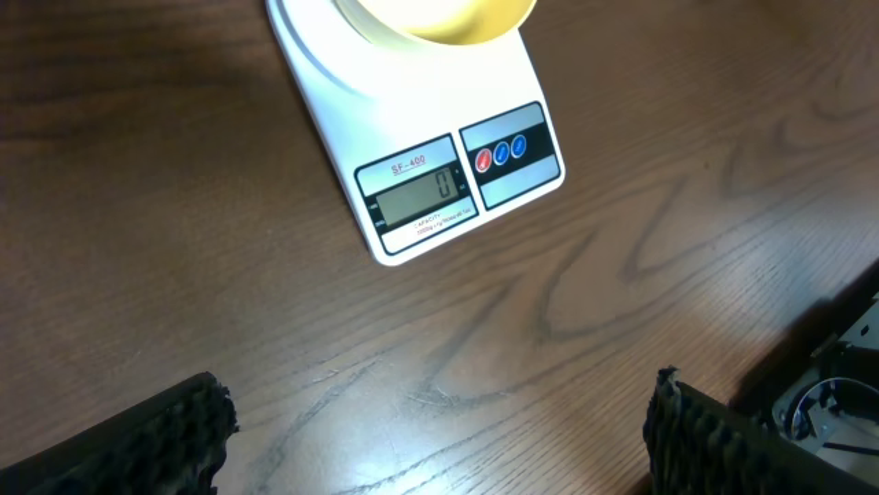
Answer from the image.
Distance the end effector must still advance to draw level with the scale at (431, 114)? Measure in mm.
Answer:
210 mm
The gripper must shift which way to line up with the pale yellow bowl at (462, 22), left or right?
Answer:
right
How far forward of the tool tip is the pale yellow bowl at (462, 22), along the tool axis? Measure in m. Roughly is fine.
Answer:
0.22 m
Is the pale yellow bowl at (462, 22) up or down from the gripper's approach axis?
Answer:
up
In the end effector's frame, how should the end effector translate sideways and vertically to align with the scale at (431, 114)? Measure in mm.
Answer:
left 7 mm, up 25 mm
